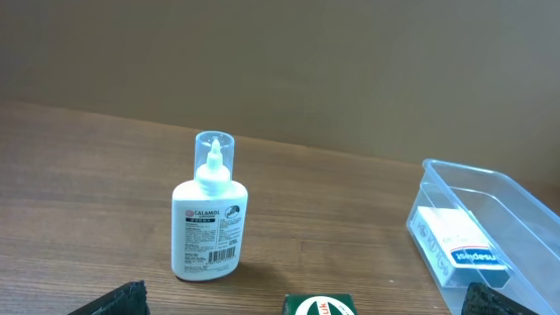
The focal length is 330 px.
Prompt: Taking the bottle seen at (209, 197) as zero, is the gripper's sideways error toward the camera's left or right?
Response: right

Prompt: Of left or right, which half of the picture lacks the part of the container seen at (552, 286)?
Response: left

